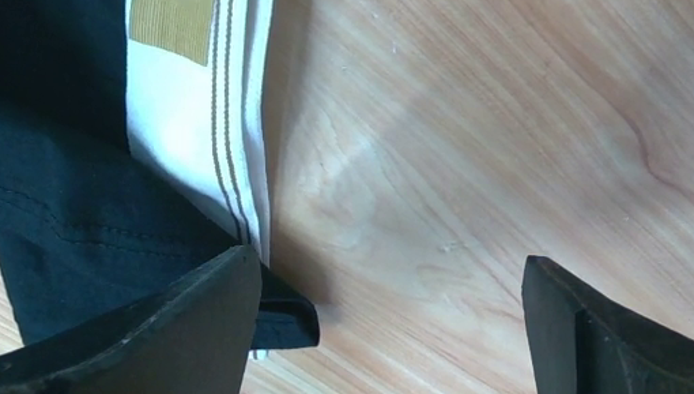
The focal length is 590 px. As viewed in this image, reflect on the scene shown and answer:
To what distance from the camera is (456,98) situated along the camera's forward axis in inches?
5.89

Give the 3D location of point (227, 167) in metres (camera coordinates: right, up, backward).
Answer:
(-0.031, 0.008, -0.161)

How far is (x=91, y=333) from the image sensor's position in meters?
0.098

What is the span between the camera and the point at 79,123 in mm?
165

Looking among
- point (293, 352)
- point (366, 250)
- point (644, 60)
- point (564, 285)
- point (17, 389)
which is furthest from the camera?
point (293, 352)

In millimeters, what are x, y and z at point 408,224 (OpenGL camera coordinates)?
(19, -8, -176)

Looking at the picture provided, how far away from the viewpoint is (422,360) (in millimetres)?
209

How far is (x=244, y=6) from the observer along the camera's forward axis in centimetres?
13.6

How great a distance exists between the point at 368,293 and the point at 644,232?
0.292 ft

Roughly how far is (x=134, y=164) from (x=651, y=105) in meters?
0.135

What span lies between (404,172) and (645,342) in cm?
9.4

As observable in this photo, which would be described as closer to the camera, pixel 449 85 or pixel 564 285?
pixel 564 285

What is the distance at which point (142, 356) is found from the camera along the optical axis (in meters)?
0.090

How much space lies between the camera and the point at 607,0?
0.416 ft

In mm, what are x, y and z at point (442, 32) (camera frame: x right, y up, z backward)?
(24, 40, -141)

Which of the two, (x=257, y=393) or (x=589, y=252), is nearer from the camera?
(x=589, y=252)

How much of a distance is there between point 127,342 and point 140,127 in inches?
3.26

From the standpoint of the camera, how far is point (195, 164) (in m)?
0.162

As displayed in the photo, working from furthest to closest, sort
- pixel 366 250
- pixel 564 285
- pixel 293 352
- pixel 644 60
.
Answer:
pixel 293 352 → pixel 366 250 → pixel 644 60 → pixel 564 285

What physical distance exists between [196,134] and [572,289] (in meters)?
0.101

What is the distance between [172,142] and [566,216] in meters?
0.110

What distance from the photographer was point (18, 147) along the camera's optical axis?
6.09 inches

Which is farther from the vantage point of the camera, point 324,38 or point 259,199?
point 259,199
